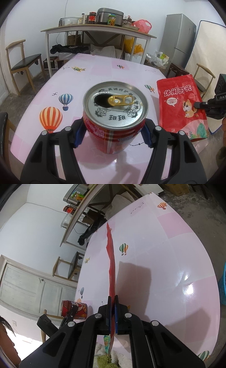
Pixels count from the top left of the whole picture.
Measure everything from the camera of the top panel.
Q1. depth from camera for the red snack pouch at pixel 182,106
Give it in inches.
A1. 7.0 in

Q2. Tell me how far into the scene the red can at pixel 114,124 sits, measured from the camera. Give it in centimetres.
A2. 5.9 cm

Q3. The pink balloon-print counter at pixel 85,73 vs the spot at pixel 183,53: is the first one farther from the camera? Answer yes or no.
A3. no

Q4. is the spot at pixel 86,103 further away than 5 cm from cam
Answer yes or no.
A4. yes

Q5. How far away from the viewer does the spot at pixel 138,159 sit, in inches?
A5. 4.7 in

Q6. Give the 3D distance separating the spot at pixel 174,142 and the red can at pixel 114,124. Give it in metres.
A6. 0.061 m

